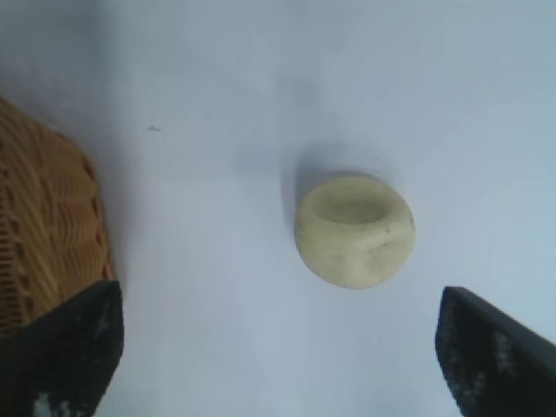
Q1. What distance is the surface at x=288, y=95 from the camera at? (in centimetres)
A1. 24.5 cm

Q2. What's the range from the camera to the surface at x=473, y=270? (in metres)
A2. 0.237 m

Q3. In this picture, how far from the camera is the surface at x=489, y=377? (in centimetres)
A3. 9.7 cm

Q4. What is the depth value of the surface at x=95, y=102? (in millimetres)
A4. 263 mm

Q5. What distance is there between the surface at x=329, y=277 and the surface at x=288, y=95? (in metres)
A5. 0.101 m

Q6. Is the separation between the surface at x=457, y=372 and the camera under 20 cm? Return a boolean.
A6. true

